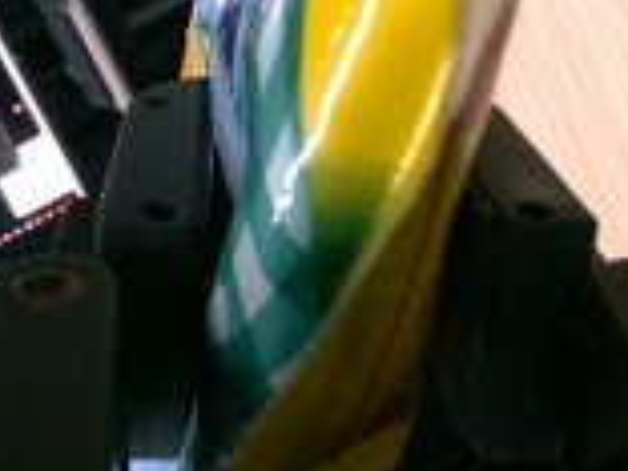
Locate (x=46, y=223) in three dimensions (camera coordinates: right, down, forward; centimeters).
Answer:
(-54.8, -2.5, 175.5)

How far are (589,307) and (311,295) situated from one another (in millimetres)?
24

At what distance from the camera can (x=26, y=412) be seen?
0.201ft

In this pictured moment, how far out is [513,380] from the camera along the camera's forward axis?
0.277 ft

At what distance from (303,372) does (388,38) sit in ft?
0.097

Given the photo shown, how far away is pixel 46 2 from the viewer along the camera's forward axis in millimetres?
1587

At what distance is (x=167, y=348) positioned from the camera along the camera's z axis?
0.085 m

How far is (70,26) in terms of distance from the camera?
1520mm

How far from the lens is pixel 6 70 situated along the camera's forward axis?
168.3 centimetres

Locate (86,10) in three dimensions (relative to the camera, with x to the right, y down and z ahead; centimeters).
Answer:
(-35.2, -34.8, 130.6)

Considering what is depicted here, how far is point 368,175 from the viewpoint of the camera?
6.9cm

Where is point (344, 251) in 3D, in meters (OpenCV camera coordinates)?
(0.002, 0.001, 0.072)

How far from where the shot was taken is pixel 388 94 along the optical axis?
0.220 feet

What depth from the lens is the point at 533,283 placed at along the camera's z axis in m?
0.081

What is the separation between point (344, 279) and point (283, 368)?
0.010 metres

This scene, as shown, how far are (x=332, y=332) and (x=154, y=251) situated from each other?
0.74 inches
